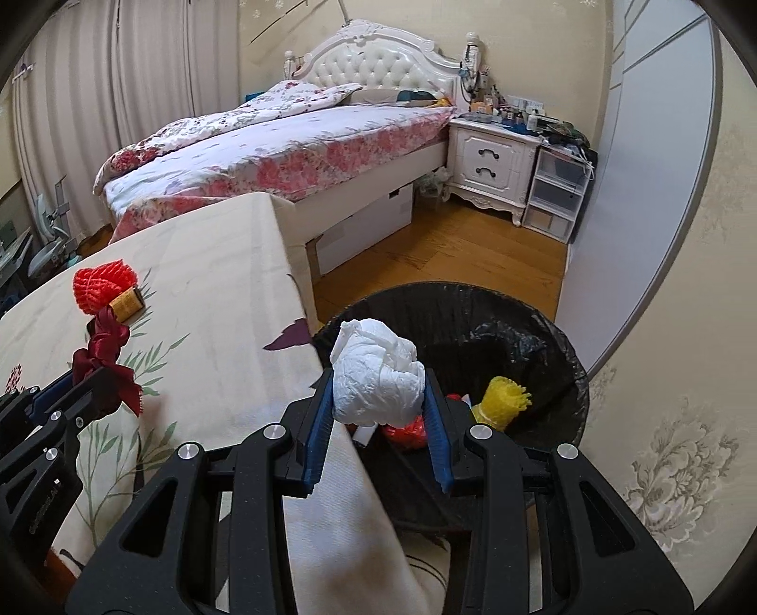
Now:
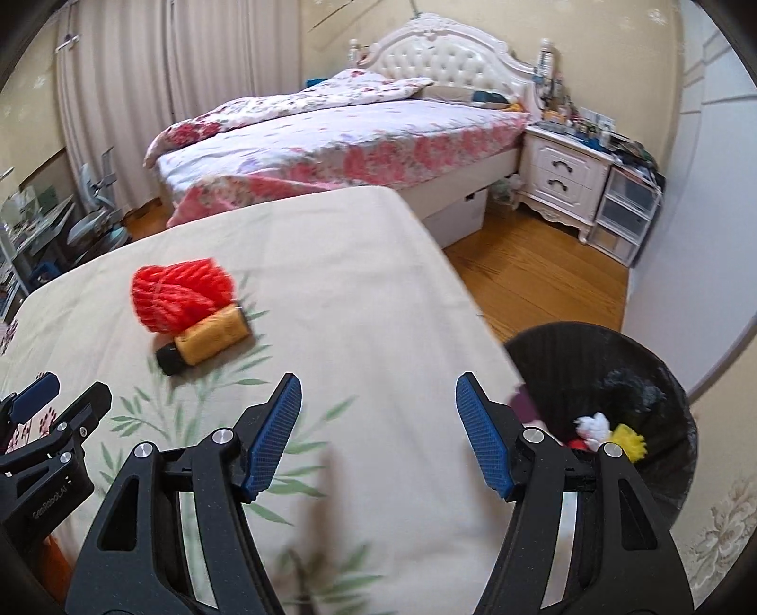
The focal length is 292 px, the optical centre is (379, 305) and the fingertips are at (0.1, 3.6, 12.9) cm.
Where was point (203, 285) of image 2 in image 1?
[115, 277]
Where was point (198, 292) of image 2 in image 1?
[111, 281]
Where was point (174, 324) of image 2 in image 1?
[97, 303]
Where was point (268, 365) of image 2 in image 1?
[148, 324]
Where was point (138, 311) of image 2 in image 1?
[77, 300]
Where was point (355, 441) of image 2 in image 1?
[182, 360]
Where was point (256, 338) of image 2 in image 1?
[145, 309]
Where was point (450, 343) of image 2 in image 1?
[257, 293]
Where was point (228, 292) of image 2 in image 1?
[131, 281]
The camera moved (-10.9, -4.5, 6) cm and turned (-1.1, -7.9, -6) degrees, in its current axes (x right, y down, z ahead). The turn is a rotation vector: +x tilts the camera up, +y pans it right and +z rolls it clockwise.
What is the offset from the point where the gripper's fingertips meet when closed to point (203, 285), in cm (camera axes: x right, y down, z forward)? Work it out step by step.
Match in image 1: (115, 277)
Lens distortion: too large to triangulate
Depth by eye ≈ 17.5 cm
Right of the camera ≈ -12.2 cm
Down from the camera ≈ -1.3 cm
Offset = (right, down, depth) − fingertips = (-12.2, -1.3, 17.5) − (0.1, 3.6, 12.9) = (-12.3, -4.9, 4.6) cm
Between the fingers? no
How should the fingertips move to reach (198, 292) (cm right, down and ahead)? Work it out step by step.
Match in image 1: (111, 281)
Lens distortion: too large to triangulate
Depth by eye ≈ 17.1 cm
Right of the camera ≈ -12.4 cm
Down from the camera ≈ -0.9 cm
Offset = (right, down, depth) − fingertips = (-12.4, -0.9, 17.1) − (0.1, 3.6, 12.9) = (-12.5, -4.5, 4.2) cm
Between the fingers? no
